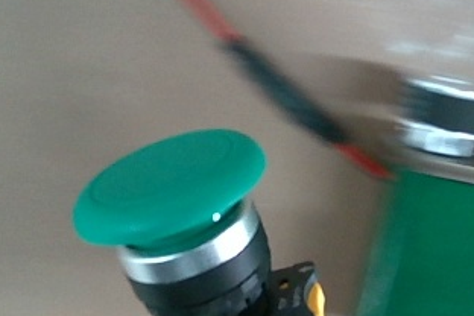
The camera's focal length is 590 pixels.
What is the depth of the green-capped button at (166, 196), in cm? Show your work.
Actual size ≈ 3.6 cm
Edges: (84, 237), (260, 150)
Size in pixels = sqrt((260 - 84)^2 + (237 - 150)^2) = 196 px
Depth = focal length * actual size / size in pixels = 590 * 3.6 / 196 = 10.8 cm
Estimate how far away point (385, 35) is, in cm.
23.1
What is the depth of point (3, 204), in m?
0.260
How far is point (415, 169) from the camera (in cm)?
18.0
